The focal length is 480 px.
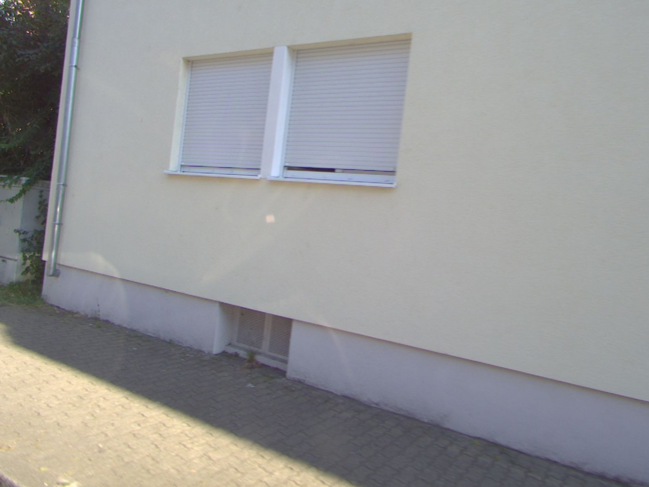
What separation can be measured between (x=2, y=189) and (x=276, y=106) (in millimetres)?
5443

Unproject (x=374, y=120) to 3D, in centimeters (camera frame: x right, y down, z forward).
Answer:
(47, -108, 438)

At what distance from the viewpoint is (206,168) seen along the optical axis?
553 cm

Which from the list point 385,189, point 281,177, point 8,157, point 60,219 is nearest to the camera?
point 385,189

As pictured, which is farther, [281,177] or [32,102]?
[32,102]

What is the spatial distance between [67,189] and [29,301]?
156 cm

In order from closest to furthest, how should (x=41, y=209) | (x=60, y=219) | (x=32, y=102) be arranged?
(x=60, y=219) → (x=41, y=209) → (x=32, y=102)

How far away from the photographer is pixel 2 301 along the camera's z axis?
694 centimetres

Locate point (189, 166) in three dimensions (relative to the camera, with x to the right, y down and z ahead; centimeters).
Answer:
(-152, -85, 570)

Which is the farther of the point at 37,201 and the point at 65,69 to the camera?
the point at 37,201

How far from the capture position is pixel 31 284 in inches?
284

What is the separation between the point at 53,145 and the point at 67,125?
2037mm

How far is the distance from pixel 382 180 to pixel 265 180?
4.09ft

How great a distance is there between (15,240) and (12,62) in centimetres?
268

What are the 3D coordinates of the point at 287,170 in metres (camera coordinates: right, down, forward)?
(-0.35, -0.71, 4.91)

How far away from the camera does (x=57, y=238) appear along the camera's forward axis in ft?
22.0

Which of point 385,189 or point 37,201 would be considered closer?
point 385,189

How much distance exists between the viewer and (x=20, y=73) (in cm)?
793

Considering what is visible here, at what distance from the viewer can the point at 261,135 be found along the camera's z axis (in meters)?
5.10

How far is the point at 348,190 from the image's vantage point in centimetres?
438

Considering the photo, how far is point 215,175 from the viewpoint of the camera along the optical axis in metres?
5.54

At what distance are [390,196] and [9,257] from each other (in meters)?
6.57

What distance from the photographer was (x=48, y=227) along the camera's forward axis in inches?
309
